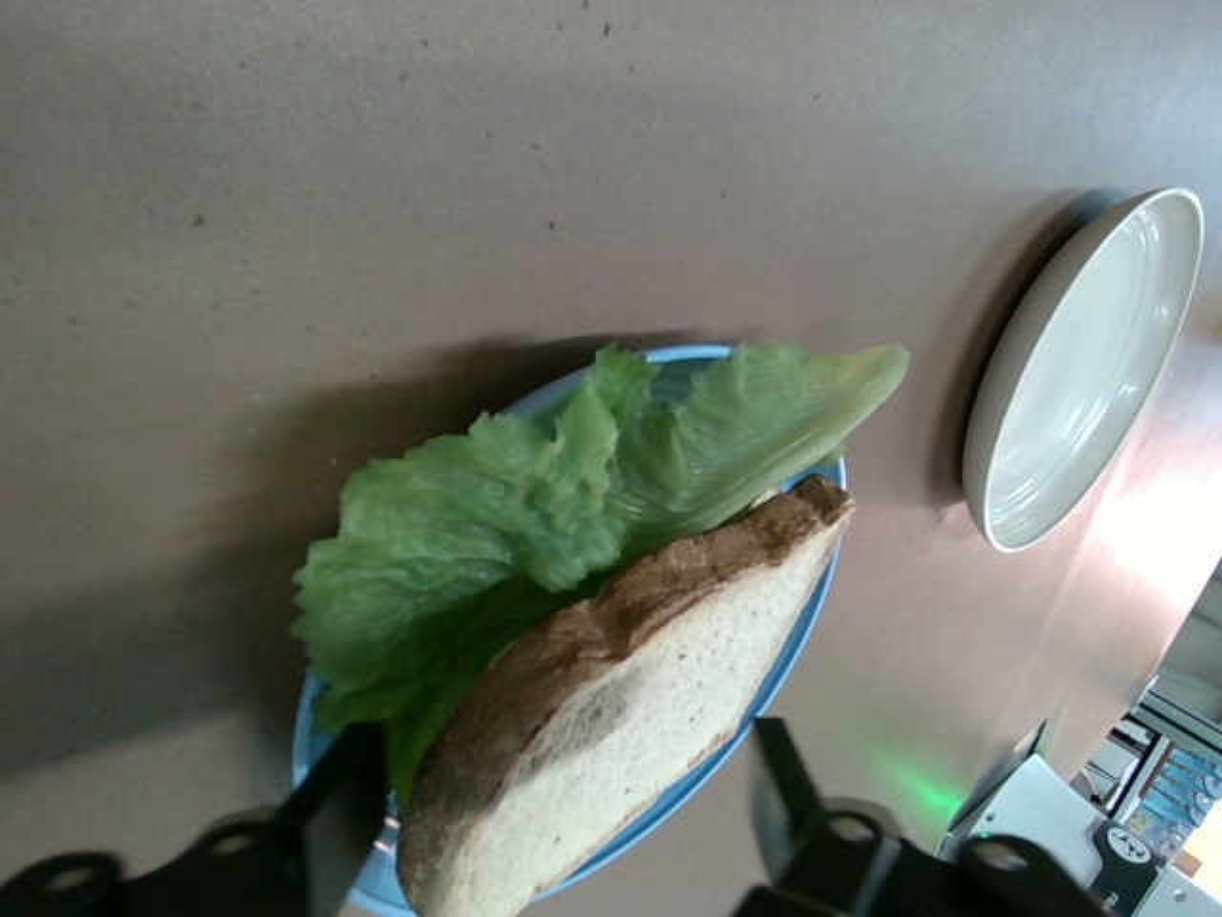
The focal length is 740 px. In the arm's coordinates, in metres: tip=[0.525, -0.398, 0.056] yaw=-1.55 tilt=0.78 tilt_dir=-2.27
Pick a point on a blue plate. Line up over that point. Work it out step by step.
Blue plate: pixel (375, 889)
Going straight down, the gripper lands at: (570, 746)
Offset right in the picture ≈ -0.043 m
Offset up in the picture ≈ -0.066 m
Picture right, in the arm's axes = (cos(yaw), sin(yaw)) = (cos(-1.55), sin(-1.55)) = (0.021, -1.000)
Picture up, in the arm's axes = (-sin(yaw), cos(yaw)) = (1.000, 0.021)
Move = offset right × picture right + offset up × picture up = -0.043 × (0.021, -1.000) + (-0.066) × (1.000, 0.021) = (-0.067, 0.042) m
Target = tip + move = (0.525, -0.398) + (-0.067, 0.042) = (0.458, -0.356) m
Distance to move = √((-0.067)² + 0.042²) = 0.079 m
Already lined up (within 0.02 m)? 0.079 ≥ 0.02, so no
